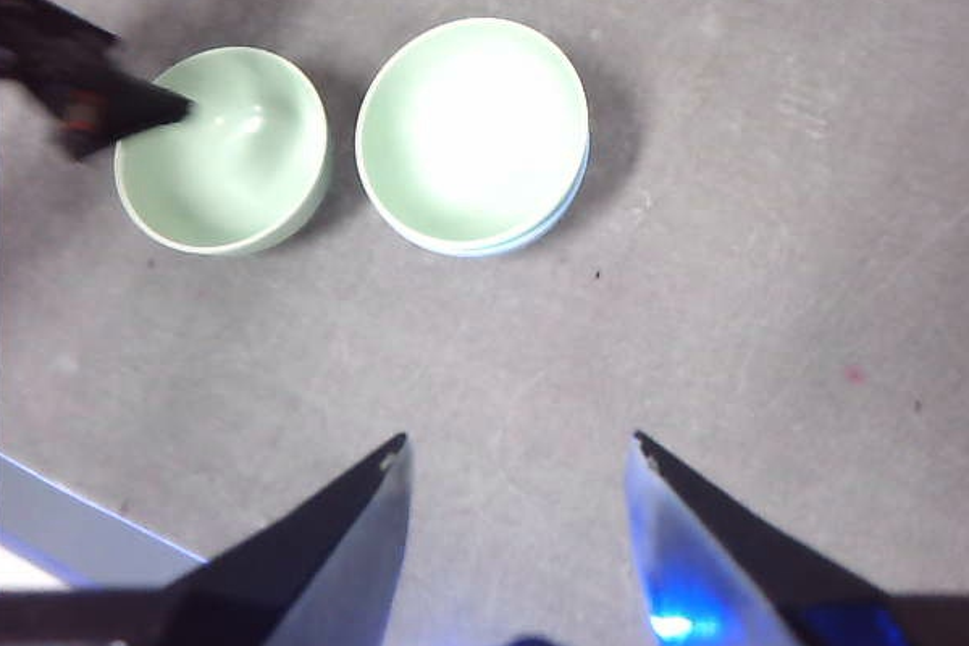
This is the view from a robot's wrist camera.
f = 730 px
[request] How far ahead of your fingertips is the pale green bowl seen at (226, 180), counting only the way the gripper faces? Give it in millimeters.
[reply] Estimated 378 millimeters.
[request] Would you need to slide right to line up with the pale green bowl seen at (226, 180)?
[reply] no
